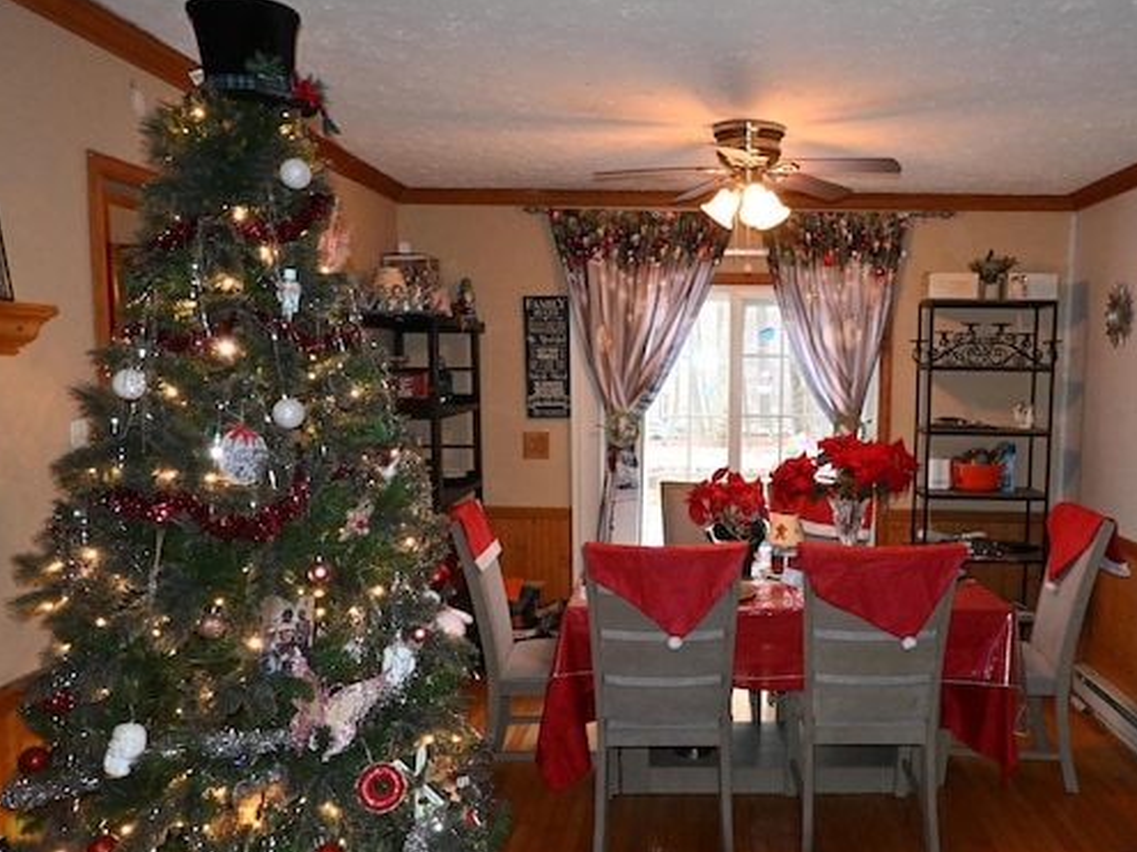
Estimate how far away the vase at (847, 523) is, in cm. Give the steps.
Edges: (849, 498), (849, 545)
Actual size ≈ 17.7 cm
Size in pixels = 545 - 498 = 47 px
Focal length ≈ 1040 px
Distance = focal length × actual size / size in pixels = 1040 × 17.7 / 47 = 391.7 cm
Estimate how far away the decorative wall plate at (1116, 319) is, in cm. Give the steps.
Edges: (1118, 283), (1118, 347)
Actual size ≈ 30.2 cm
Size in pixels = 347 - 283 = 64 px
Distance = focal length × actual size / size in pixels = 1040 × 30.2 / 64 = 490.8 cm
